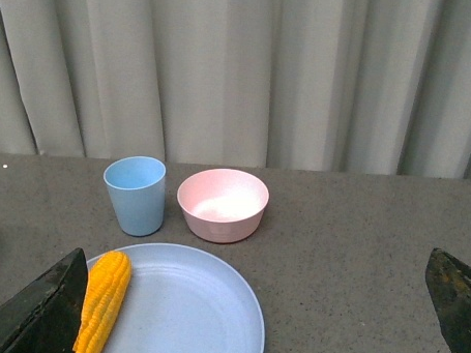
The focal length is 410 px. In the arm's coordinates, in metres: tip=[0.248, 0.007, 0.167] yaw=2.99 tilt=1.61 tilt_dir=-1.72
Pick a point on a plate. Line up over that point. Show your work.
Plate: at (185, 345)
Going straight down, the gripper lands: below the picture
Gap right in the picture ≈ -0.044 m
Gap up in the picture ≈ 0.190 m
Picture right, in the arm's axes = (cos(yaw), sin(yaw)) = (cos(2.99), sin(2.99)) = (-0.989, 0.151)
Picture up, in the arm's axes = (-sin(yaw), cos(yaw)) = (-0.151, -0.989)
Move = gap right × picture right + gap up × picture up = -0.044 × (-0.989, 0.151) + 0.190 × (-0.151, -0.989) = (0.015, -0.195) m
Target = tip + move = (0.248, 0.007) + (0.015, -0.195) = (0.263, -0.188) m
Distance to move = √(0.015² + (-0.195)²) = 0.196 m
Lined up already (within 0.02 m)? 0.196 ≥ 0.02, so no
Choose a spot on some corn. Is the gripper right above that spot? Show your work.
Corn: at (109, 275)
Going straight down, the gripper lands: below the picture
Gap right in the picture ≈ -0.121 m
Gap up in the picture ≈ 0.238 m
Picture right, in the arm's axes = (cos(yaw), sin(yaw)) = (cos(2.99), sin(2.99)) = (-0.989, 0.151)
Picture up, in the arm's axes = (-sin(yaw), cos(yaw)) = (-0.151, -0.989)
Move = gap right × picture right + gap up × picture up = -0.121 × (-0.989, 0.151) + 0.238 × (-0.151, -0.989) = (0.084, -0.254) m
Target = tip + move = (0.248, 0.007) + (0.084, -0.254) = (0.332, -0.247) m
Distance to move = √(0.084² + (-0.254)²) = 0.268 m
Lined up (within 0.02 m)? 0.268 ≥ 0.02, so no
